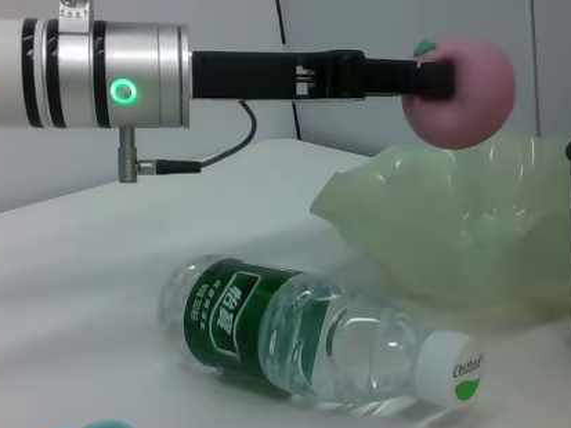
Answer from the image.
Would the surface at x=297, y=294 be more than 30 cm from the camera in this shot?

Yes.

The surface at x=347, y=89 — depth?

43.4 cm.

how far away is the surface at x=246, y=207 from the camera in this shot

73.0 cm.

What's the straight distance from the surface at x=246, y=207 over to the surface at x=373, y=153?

17.7 cm.

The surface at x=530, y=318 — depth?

45.4 cm.

